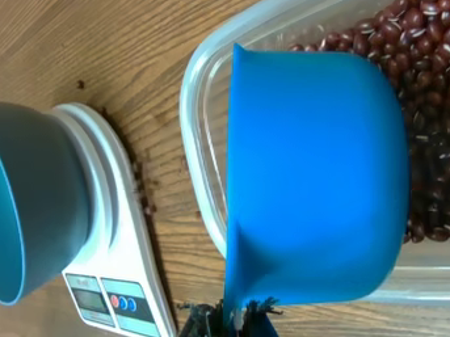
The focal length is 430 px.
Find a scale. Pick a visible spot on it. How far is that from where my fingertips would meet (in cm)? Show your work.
Where the fingertips would meet: at (239, 328), depth ≈ 9.5 cm
Scale: at (110, 277), depth ≈ 38.3 cm
Ahead = object depth − fingertip depth = 38.3 − 9.5 = 28.8 cm
Right of the fingertips ≈ -11.6 cm
Down from the fingertips ≈ 6.0 cm
Straight-line distance = √(ahead² + right² + down²) = √(28.8² + (-11.6)² + 6.0²) = 31.6 cm
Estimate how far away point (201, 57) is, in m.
0.183
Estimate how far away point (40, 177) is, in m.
0.294
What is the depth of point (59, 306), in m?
0.526
